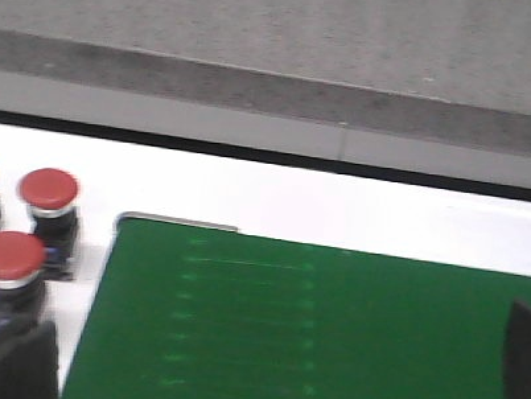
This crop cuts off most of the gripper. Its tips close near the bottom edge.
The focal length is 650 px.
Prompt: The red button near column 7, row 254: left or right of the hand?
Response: left

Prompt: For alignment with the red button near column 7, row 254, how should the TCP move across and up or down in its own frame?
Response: left: 15.6 centimetres, down: 8.5 centimetres

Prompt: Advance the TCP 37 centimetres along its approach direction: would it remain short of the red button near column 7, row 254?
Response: no

